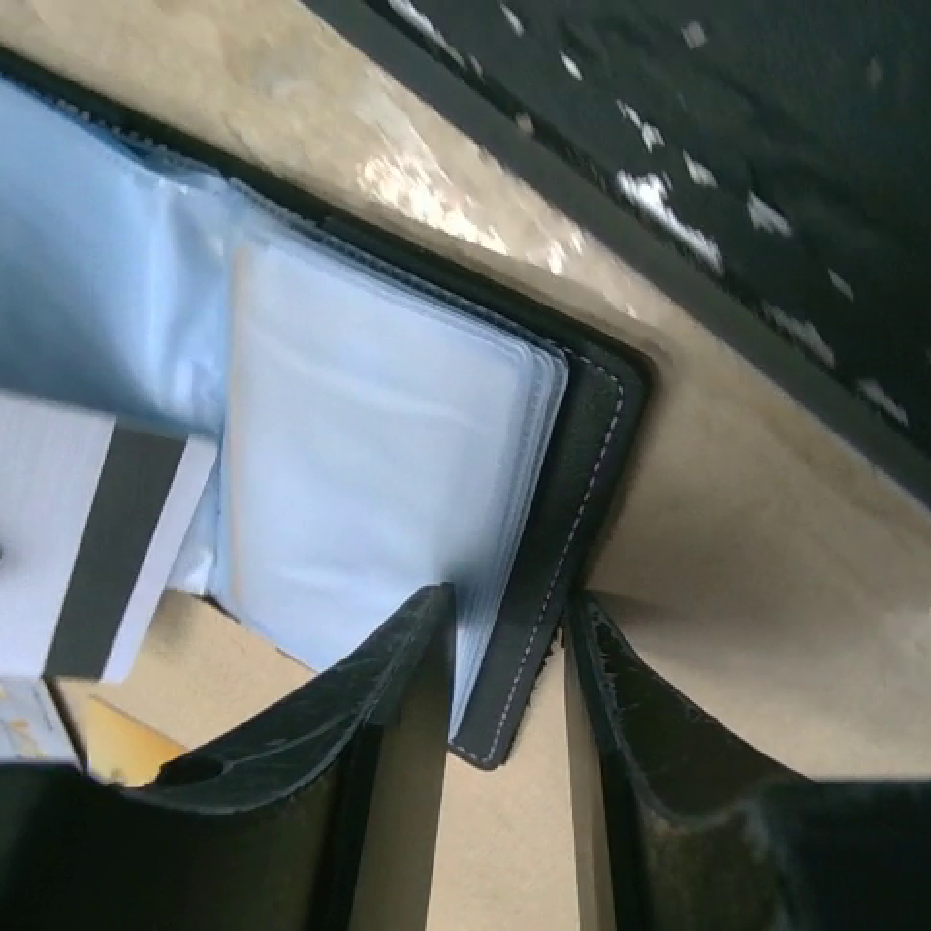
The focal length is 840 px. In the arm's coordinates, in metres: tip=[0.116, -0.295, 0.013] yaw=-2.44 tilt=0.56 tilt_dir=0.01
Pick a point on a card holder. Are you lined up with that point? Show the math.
Card holder: pixel (97, 344)
Where the gripper would land: (515, 601)
Offset right in the picture ≈ -0.085 m
Offset up in the picture ≈ 0.038 m
Picture right, in the arm's axes = (cos(yaw), sin(yaw)) = (cos(-2.44), sin(-2.44)) = (-0.764, -0.645)
Picture up, in the arm's axes = (-sin(yaw), cos(yaw)) = (0.645, -0.764)
Move = offset right × picture right + offset up × picture up = -0.085 × (-0.764, -0.645) + 0.038 × (0.645, -0.764) = (0.089, 0.026) m
New position = tip + move = (0.116, -0.295) + (0.089, 0.026) = (0.205, -0.269) m
Length of the move = √(0.089² + 0.026²) = 0.093 m
Lined up (within 0.02 m)? 0.093 ≥ 0.02, so no
